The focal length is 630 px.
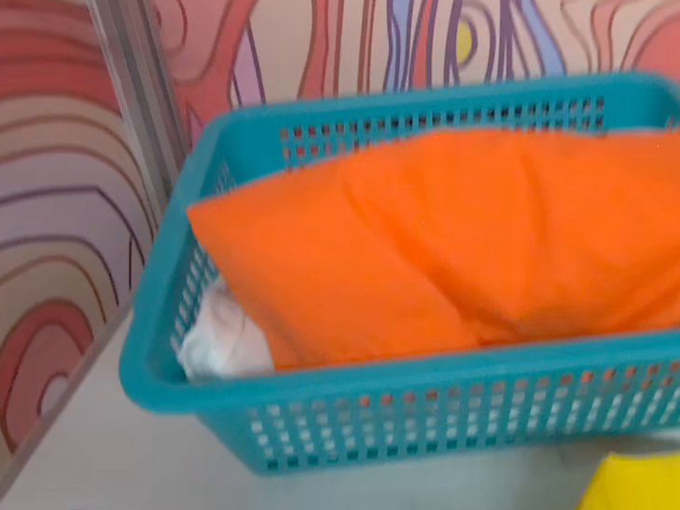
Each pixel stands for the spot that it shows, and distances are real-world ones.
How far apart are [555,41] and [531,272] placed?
0.768 feet

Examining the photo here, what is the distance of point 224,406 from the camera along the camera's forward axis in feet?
0.927

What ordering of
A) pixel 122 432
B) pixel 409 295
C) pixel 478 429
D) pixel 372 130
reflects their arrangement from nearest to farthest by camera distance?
pixel 409 295 → pixel 478 429 → pixel 122 432 → pixel 372 130

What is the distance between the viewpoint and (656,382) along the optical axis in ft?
0.998

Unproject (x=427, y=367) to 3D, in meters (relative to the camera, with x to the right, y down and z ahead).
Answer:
(0.039, 0.045, 0.273)

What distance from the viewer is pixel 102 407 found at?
1.391 feet

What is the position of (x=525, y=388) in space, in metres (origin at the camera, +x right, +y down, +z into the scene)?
(0.092, 0.060, 0.303)

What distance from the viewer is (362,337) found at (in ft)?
0.985

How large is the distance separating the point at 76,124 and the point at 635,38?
43.0 centimetres

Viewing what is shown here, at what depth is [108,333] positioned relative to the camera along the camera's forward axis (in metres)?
0.548

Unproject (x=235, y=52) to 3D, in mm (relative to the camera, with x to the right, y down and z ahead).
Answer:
(-86, -162, 529)

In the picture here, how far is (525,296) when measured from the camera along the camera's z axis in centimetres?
30.8

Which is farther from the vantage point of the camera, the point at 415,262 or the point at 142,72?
the point at 142,72

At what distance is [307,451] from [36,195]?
0.265 m

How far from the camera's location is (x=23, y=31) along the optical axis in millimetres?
438

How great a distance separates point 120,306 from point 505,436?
14.01 inches

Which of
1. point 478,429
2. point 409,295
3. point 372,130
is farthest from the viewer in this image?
point 372,130

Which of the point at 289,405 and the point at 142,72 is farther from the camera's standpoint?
the point at 142,72

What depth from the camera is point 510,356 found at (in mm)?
270

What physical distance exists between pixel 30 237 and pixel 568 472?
0.381m

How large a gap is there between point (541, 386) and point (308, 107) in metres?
0.274

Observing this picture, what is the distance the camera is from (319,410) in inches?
12.48

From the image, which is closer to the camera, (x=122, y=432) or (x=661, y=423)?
(x=661, y=423)
